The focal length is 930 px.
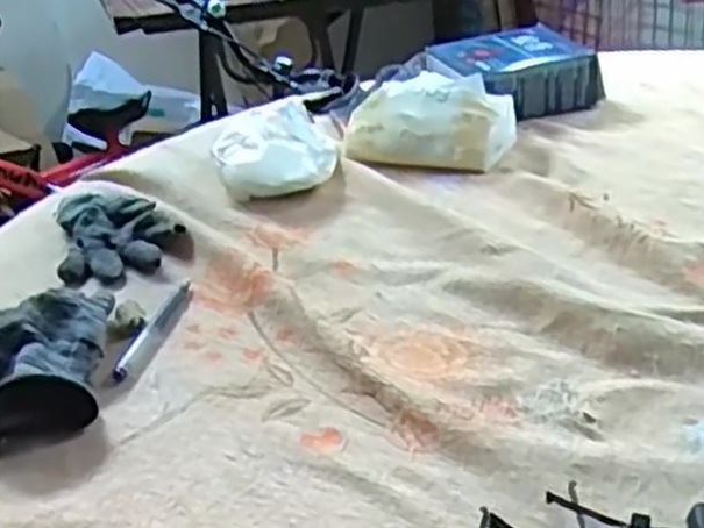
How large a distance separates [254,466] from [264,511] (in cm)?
3.8

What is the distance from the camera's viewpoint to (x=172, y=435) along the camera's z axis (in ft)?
1.721

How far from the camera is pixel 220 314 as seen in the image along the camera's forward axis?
64.5cm

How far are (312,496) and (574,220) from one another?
1.151 ft

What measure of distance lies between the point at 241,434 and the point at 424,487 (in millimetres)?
113

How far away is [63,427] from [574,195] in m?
0.434

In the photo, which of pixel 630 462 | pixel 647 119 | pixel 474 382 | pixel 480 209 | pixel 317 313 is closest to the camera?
pixel 630 462

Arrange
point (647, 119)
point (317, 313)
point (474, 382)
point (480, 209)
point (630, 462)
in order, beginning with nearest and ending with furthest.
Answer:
1. point (630, 462)
2. point (474, 382)
3. point (317, 313)
4. point (480, 209)
5. point (647, 119)

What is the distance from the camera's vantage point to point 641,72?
3.403ft

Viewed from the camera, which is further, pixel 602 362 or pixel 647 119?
pixel 647 119

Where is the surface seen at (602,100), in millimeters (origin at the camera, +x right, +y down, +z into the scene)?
(261, -171, 985)

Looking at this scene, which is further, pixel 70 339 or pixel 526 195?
pixel 526 195

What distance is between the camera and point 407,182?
84.9 centimetres

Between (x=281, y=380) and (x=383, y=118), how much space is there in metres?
0.386

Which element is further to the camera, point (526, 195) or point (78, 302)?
point (526, 195)

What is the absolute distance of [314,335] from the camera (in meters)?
0.592

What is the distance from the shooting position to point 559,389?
20.97 inches

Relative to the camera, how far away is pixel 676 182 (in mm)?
789

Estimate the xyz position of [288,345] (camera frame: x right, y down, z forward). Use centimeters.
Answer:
(-4.2, 5.3, 60.3)

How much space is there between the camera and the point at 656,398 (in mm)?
519

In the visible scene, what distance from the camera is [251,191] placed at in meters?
0.817

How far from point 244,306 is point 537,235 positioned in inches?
9.31

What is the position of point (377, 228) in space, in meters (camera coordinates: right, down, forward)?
(0.021, -0.029, 0.754)
